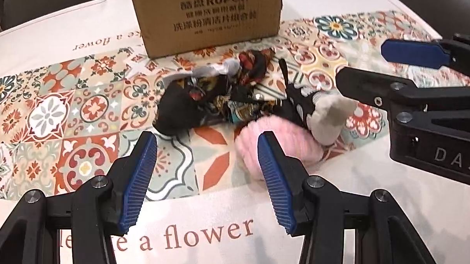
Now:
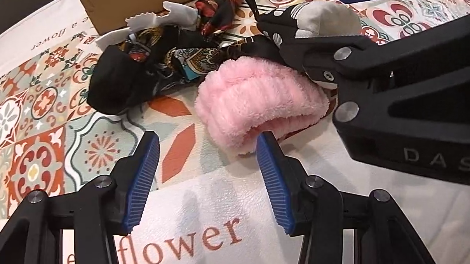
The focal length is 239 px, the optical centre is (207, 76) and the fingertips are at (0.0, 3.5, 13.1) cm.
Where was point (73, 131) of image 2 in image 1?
[126, 140]
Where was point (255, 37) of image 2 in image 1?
[283, 100]
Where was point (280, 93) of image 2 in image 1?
[294, 145]
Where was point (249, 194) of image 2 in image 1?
[264, 204]
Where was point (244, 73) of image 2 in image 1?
[274, 128]
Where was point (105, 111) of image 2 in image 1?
[161, 131]
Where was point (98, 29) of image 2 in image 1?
[149, 52]
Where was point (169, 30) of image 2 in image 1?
[221, 80]
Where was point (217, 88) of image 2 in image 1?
[254, 134]
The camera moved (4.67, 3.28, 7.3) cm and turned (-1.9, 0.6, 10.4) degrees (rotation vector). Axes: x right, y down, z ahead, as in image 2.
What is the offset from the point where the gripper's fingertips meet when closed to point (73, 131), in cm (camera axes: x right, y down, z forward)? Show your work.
In image 1: (126, 140)
Lens distortion: too large to triangulate
Depth by eye ≈ 20.8 cm
Right of the camera ≈ -13.4 cm
Down from the camera ≈ 5.6 cm
From the fingertips = (right, down, depth) - fingertips = (-13.4, 5.6, 20.8) - (0.0, 3.5, 13.1) = (-13.4, 2.1, 7.7) cm
If I closed now, would that point be between the fingertips? no
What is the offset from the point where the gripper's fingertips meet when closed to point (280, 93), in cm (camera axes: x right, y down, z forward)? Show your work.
In image 1: (294, 145)
Lens distortion: too large to triangulate
Depth by eye ≈ 14.0 cm
Right of the camera = (x - centre x) * depth / focal length = (280 - 207) * 14.0 / 239 = 4.3 cm
Down from the camera = (y - centre y) * depth / focal length = (93 - 76) * 14.0 / 239 = 1.0 cm
From the fingertips = (right, down, depth) - fingertips = (4.3, 1.0, 14.0) - (0.0, 3.5, 13.1) = (4.3, -2.5, 0.9) cm
If I closed now, would that point be between the fingertips? no
